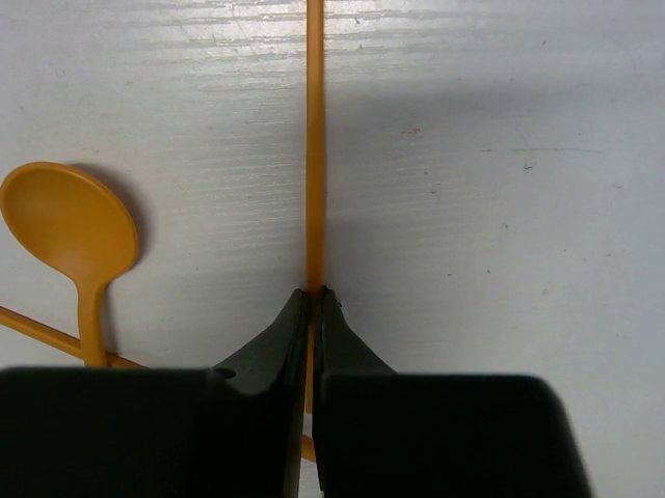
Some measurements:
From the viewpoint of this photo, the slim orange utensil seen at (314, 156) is 13.1 cm away.
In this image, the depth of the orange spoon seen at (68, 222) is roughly 13.3 cm.
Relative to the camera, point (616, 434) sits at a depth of 17.7 cm.
